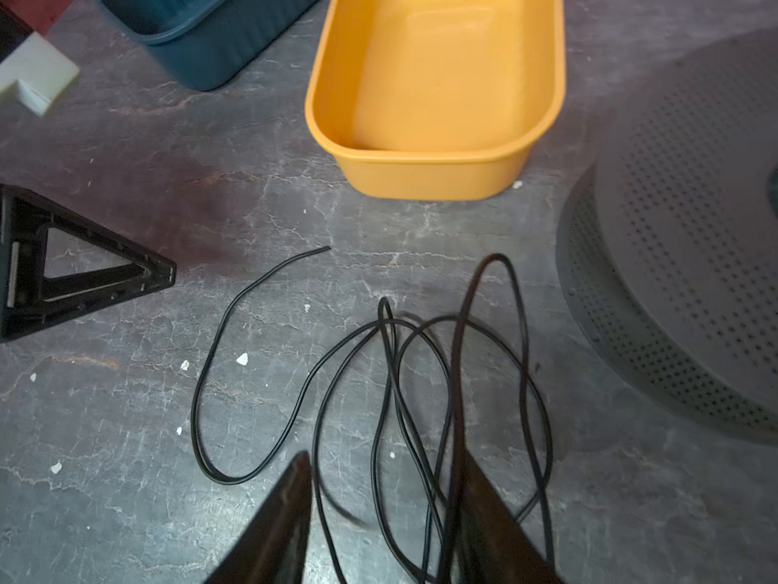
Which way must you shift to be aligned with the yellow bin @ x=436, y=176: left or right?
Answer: right
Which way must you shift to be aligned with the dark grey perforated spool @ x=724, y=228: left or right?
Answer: right
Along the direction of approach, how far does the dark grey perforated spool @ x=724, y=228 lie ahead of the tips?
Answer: 8.2 cm
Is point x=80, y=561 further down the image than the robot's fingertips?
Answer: yes
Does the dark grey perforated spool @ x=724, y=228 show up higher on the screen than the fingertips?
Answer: yes
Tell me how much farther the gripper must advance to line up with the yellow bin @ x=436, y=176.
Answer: 15.7 cm
